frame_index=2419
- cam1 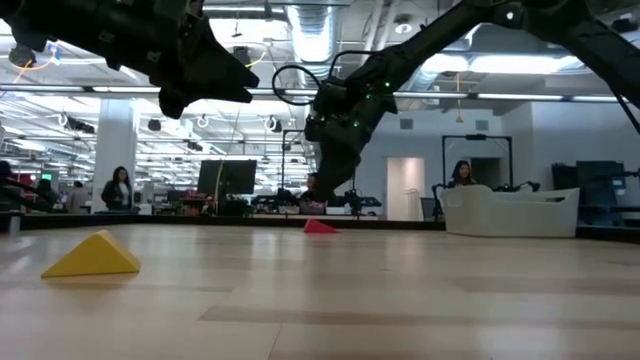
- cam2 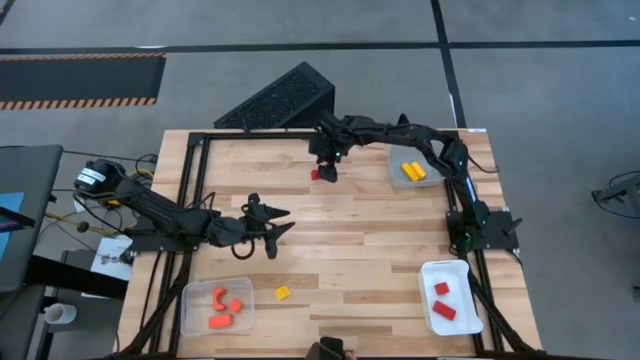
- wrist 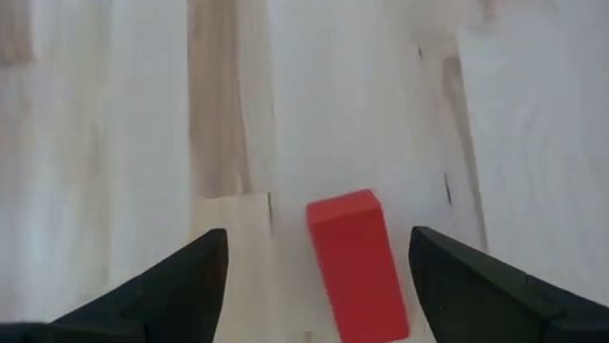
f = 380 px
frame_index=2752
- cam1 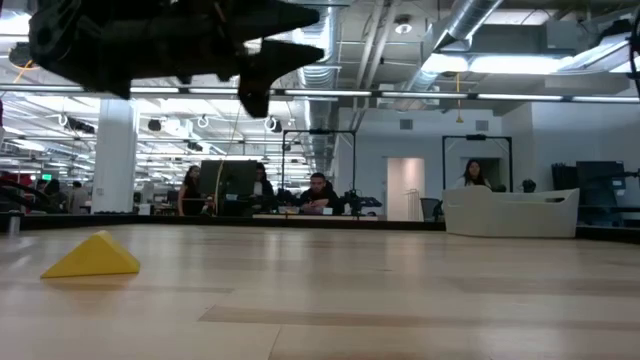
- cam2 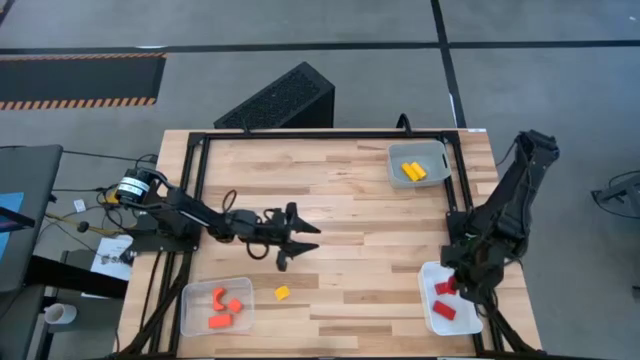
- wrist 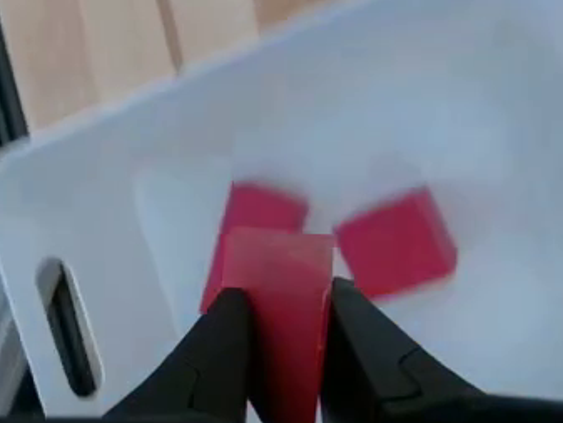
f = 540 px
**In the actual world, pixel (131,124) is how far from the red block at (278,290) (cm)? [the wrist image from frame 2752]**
13.5

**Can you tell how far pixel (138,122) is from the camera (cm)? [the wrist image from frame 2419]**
18.7

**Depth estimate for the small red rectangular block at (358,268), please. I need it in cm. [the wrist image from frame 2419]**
14.2

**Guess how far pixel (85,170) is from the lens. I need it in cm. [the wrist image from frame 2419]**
18.6

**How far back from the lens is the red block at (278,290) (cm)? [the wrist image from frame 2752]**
9.3

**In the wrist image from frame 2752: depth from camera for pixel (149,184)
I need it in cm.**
24.3

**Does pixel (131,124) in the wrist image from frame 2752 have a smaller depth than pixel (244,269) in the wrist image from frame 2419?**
no

